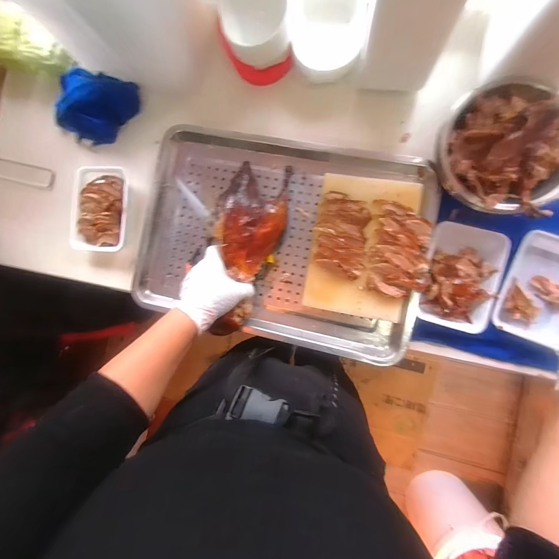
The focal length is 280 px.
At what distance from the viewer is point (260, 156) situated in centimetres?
52.5

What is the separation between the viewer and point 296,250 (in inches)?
19.73

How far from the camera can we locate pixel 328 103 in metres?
0.545

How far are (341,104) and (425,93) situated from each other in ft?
0.681

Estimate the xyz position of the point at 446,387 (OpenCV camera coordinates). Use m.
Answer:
(0.722, 0.465, 1.243)

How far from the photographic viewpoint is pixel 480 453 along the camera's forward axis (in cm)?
118.8

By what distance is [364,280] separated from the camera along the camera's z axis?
1.511 feet

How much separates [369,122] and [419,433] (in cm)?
124.6

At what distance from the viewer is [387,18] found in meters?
0.366

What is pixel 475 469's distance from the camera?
1177 millimetres

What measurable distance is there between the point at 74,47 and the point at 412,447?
1.612 m

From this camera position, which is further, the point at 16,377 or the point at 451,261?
the point at 16,377

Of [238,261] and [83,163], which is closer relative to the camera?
[238,261]

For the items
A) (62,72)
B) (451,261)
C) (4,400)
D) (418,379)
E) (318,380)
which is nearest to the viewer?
(318,380)

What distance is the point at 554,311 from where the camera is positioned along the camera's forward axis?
45.1 cm

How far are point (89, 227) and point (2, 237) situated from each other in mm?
245

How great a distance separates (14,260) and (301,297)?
2.117 feet

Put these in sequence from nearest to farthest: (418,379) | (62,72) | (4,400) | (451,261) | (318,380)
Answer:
(318,380) < (451,261) < (62,72) < (4,400) < (418,379)

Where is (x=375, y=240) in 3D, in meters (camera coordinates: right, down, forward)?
(0.156, -0.063, 0.461)

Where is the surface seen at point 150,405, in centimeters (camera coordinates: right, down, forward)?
(-15.2, 14.9, 33.5)

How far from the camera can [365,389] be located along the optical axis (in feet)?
3.961

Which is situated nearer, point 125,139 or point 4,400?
point 125,139

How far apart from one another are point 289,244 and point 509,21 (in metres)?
0.482
